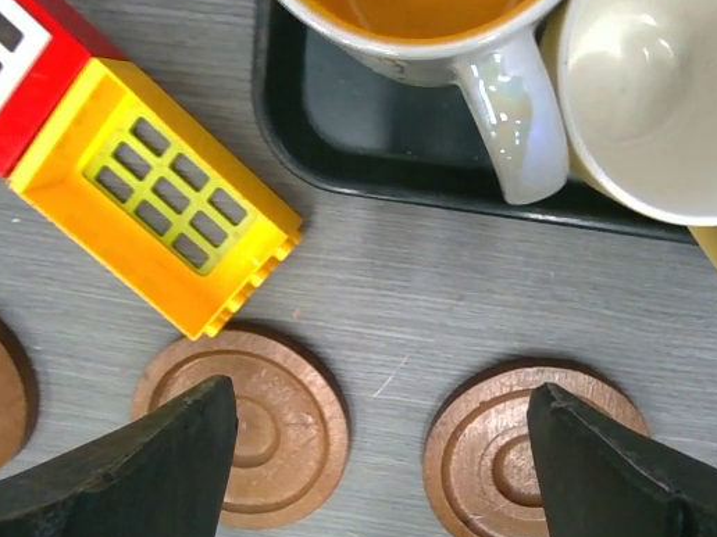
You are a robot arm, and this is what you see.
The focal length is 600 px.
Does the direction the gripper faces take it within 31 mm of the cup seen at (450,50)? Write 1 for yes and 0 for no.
0
